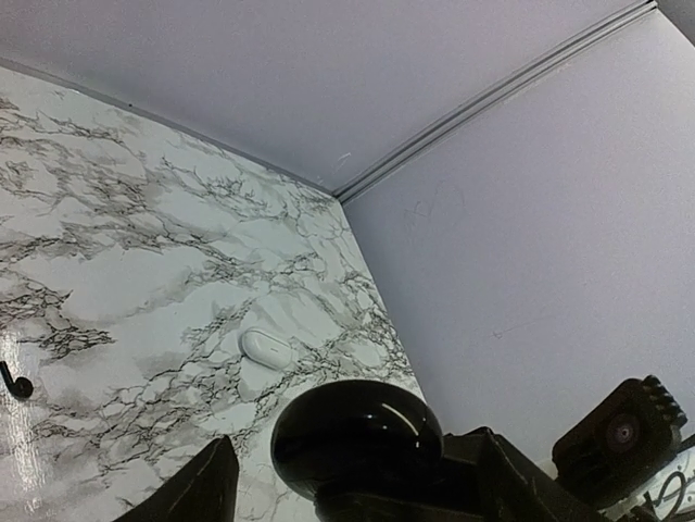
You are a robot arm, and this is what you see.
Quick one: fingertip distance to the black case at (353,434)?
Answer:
1.7 cm
